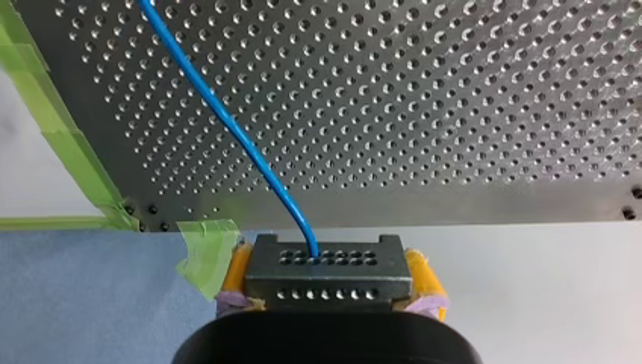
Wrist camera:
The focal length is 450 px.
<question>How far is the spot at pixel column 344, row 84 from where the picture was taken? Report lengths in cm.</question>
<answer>Its depth is about 37.9 centimeters.</answer>
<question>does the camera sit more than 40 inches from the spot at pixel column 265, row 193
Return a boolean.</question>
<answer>false</answer>
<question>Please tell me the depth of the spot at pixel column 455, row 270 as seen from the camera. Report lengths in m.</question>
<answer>About 0.792 meters from the camera.</answer>
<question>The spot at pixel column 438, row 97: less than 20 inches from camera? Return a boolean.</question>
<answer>true</answer>
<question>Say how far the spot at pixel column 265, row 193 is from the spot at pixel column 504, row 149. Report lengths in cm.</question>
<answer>They're about 24.0 centimeters apart.</answer>
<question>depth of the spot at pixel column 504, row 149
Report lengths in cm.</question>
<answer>41.3 centimeters, roughly.</answer>
